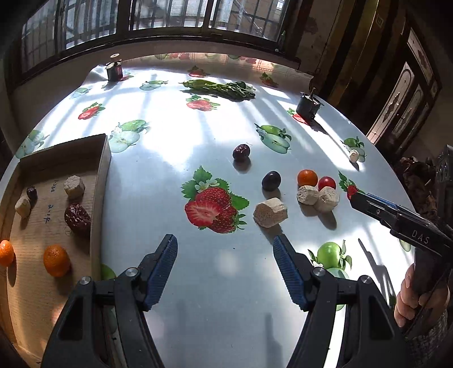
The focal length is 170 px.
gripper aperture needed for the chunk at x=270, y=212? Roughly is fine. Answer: around 38mm
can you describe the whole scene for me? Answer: a table with a white cloth printed with strawberries and leaves has small round items and pale chunks scattered on it, with a brown divided tray on the left. two black gripper fingers reach in from the bottom, and a hand on the right holds a long black tool over the table. there are windows in the background and light shining across the cloth.
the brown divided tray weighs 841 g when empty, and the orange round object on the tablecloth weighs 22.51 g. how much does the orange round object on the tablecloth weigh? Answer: the orange round object on the tablecloth weighs 22.51 g.
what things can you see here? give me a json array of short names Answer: ["patterned tablecloth", "brown tray with dividers", "pale chunks", "dark round objects", "orange round object", "red round object", "green leafy-looking item", "small dark jars", "black gripper fingers", "black tool held in a hand", "windows"]
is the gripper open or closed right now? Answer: it's open
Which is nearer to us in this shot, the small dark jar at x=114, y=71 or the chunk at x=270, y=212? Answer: the chunk
